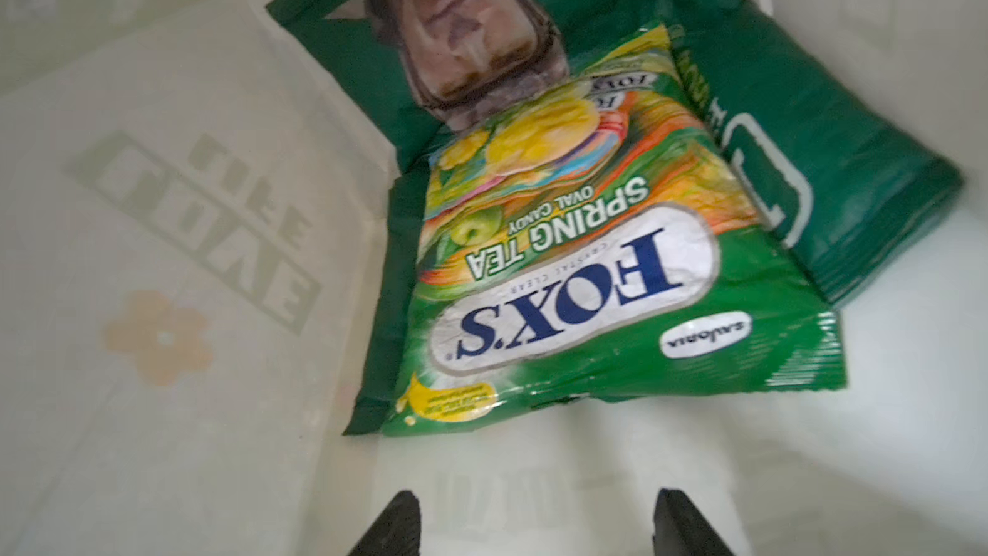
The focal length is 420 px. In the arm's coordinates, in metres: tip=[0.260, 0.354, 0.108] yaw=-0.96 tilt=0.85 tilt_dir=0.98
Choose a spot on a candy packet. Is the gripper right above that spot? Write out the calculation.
Candy packet: pixel (581, 286)
Spot straight below the gripper: (580, 487)
Gap right in the image ≈ 0.006 m
Gap up in the image ≈ 0.056 m
Image right, in the arm's axes = (cos(yaw), sin(yaw)) = (cos(-0.96), sin(-0.96)) = (0.574, -0.819)
Image up, in the arm's axes = (-sin(yaw), cos(yaw)) = (0.819, 0.574)
Move = gap right · image right + gap up · image up = 0.006 · (0.574, -0.819) + 0.056 · (0.819, 0.574) = (0.049, 0.027) m
Target = tip + move = (0.260, 0.354) + (0.049, 0.027) = (0.309, 0.381) m
Distance to move = √(0.049² + 0.027²) = 0.056 m
Lined up (within 0.02 m)? 0.056 ≥ 0.02, so no
